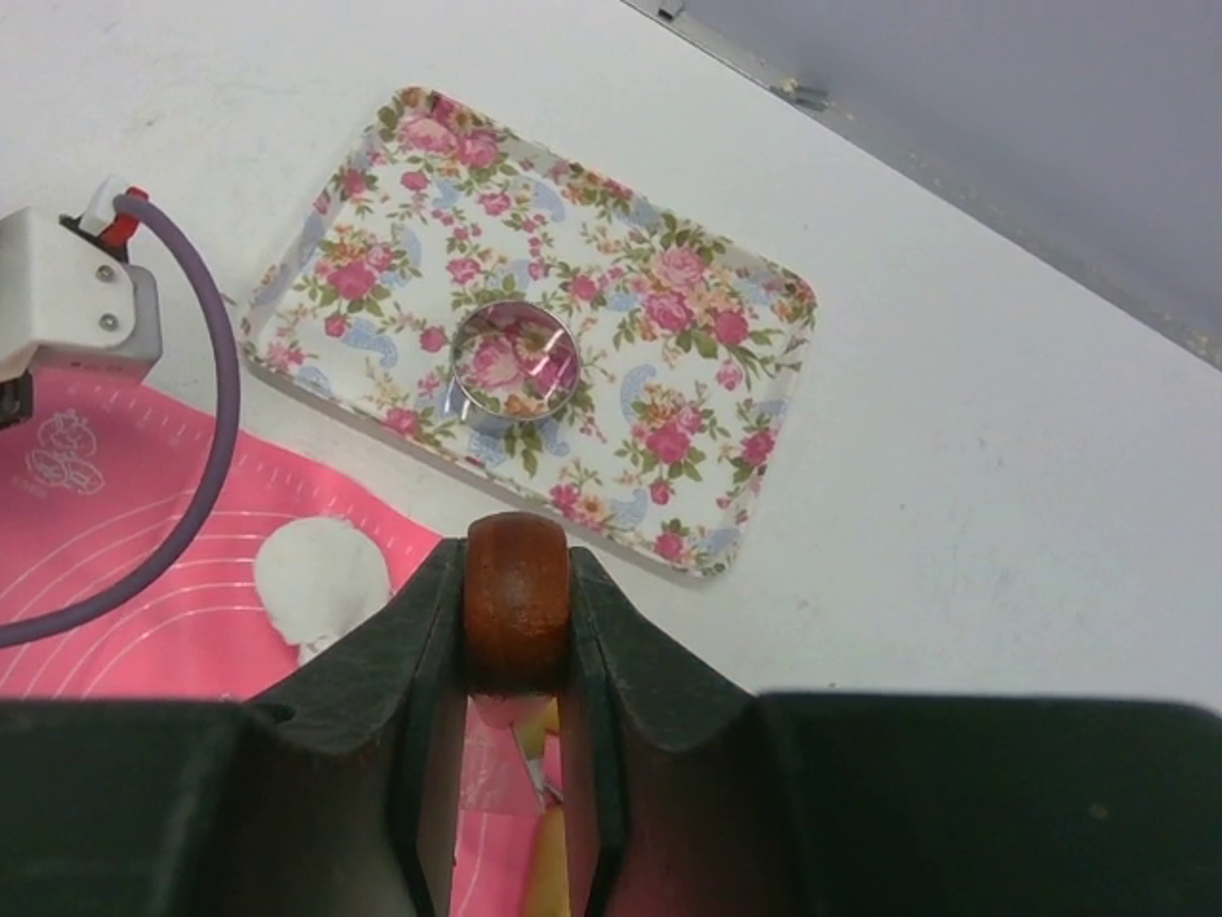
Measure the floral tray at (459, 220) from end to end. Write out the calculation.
Physical span: about 29.7 cm
Edges: (309, 214), (775, 436)
Apparent span = sqrt((775 - 309)^2 + (436 - 214)^2) = 516 px
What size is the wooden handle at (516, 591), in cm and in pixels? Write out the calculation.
Physical span: about 2.5 cm
Edges: (516, 512), (516, 694)
Apparent span = 694 - 512 = 182 px
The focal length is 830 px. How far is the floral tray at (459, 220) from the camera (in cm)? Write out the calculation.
Depth = focal length * physical span / apparent span = 830 * 29.7 / 516 = 47.8 cm
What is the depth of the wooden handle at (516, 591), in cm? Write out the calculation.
Depth = focal length * physical span / apparent span = 830 * 2.5 / 182 = 11.4 cm
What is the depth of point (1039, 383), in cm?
55.5
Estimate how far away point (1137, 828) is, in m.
0.030
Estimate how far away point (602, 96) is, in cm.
55.8
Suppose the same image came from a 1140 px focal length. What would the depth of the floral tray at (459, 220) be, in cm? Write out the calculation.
Depth = focal length * physical span / apparent span = 1140 * 29.7 / 516 = 65.6 cm
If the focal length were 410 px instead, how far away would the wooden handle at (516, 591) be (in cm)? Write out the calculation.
Depth = focal length * physical span / apparent span = 410 * 2.5 / 182 = 5.6 cm
